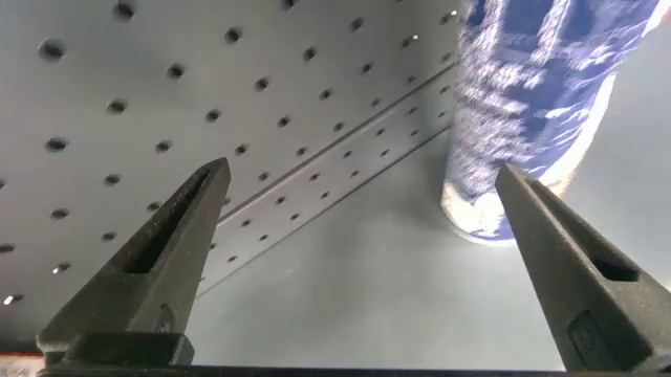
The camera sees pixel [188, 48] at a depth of 117 mm.
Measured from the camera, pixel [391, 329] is 195 mm away.
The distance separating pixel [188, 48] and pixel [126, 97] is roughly 27 mm.
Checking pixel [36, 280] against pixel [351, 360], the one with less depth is pixel [36, 280].
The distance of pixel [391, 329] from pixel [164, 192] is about 141 mm.
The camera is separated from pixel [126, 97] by 117 mm.
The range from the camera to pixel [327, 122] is 176 mm.
